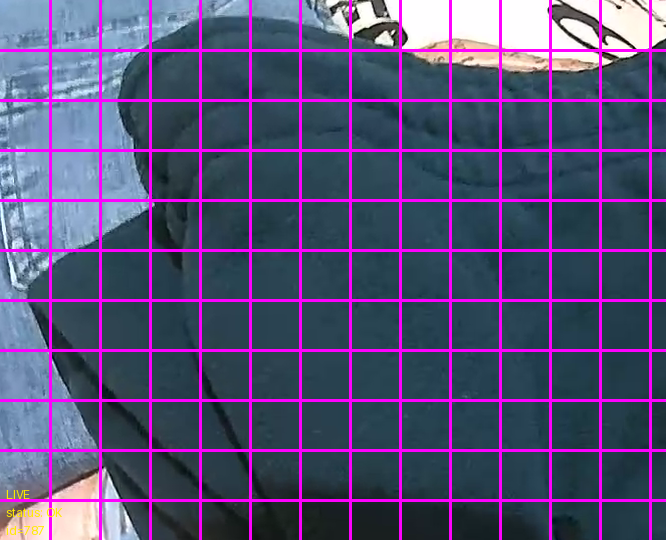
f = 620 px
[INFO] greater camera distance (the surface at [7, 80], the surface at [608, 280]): surface at [7, 80]
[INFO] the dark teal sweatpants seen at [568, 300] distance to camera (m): 0.123
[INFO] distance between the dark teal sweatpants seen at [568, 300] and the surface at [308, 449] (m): 0.069
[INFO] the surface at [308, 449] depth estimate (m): 0.084
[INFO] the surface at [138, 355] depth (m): 0.105
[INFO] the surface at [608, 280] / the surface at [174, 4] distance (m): 0.253
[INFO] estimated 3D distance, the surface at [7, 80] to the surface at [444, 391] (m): 0.257
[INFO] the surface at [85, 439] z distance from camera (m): 0.181
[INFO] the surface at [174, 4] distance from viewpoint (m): 0.285
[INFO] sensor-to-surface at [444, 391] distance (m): 0.089
